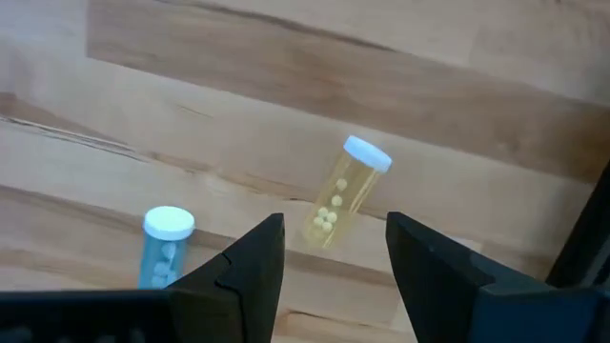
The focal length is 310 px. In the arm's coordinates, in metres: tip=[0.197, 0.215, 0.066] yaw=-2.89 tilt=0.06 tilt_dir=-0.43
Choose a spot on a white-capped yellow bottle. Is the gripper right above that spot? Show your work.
White-capped yellow bottle: at (363, 162)
Going straight down, the gripper lands at: (335, 160)
Error right in the picture ≈ 0.016 m
Error up in the picture ≈ 0.000 m
Picture right, in the arm's axes = (cos(yaw), sin(yaw)) = (cos(-2.89), sin(-2.89)) = (-0.969, -0.249)
Picture up, in the arm's axes = (-sin(yaw), cos(yaw)) = (0.249, -0.969)
Move = error right × picture right + error up × picture up = 0.016 × (-0.969, -0.249) + 0.000 × (0.249, -0.969) = (-0.016, -0.004) m
Target = tip + move = (0.197, 0.215) + (-0.016, -0.004) = (0.181, 0.211) m
Length of the move = √((-0.016)² + (-0.004)²) = 0.016 m
Lined up (within 0.02 m)? 0.016 < 0.02, so yes
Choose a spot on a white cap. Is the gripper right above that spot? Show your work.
White cap: at (168, 225)
Going straight down, the gripper lands at: (335, 160)
Error right in the picture ≈ -0.100 m
Error up in the picture ≈ -0.036 m
Picture right, in the arm's axes = (cos(yaw), sin(yaw)) = (cos(-2.89), sin(-2.89)) = (-0.969, -0.249)
Picture up, in the arm's axes = (-sin(yaw), cos(yaw)) = (0.249, -0.969)
Move = error right × picture right + error up × picture up = -0.100 × (-0.969, -0.249) + (-0.036) × (0.249, -0.969) = (0.088, 0.060) m
Target = tip + move = (0.197, 0.215) + (0.088, 0.060) = (0.285, 0.275) m
Length of the move = √(0.088² + 0.060²) = 0.107 m
Lined up (within 0.02 m)? 0.107 ≥ 0.02, so no
